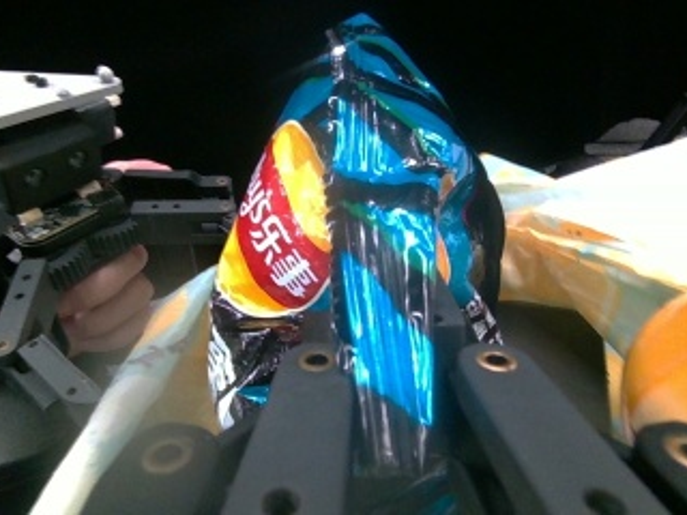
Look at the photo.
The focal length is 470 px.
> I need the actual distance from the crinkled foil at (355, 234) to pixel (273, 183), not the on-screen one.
around 3.4 cm
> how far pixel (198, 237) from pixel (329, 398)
around 17.9 cm
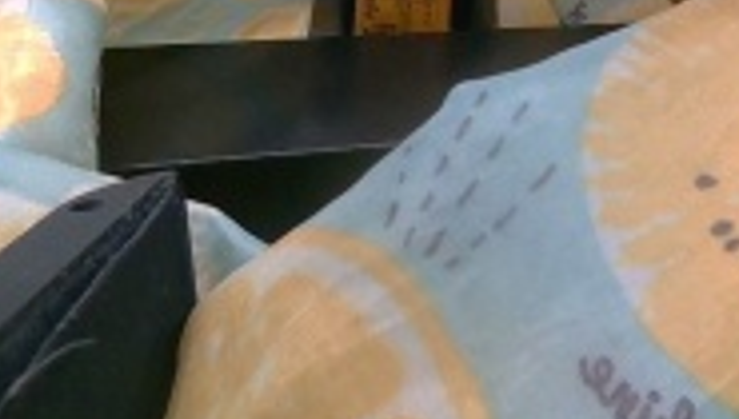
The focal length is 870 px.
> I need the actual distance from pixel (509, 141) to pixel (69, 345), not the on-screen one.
around 4.0 cm
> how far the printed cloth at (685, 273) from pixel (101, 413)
around 5.0 cm
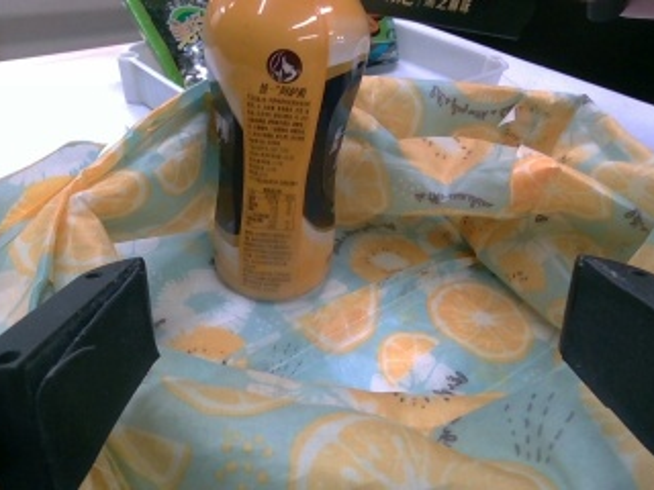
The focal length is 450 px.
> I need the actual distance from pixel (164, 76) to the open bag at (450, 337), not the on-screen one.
around 28.7 cm
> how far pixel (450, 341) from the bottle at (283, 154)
around 11.6 cm
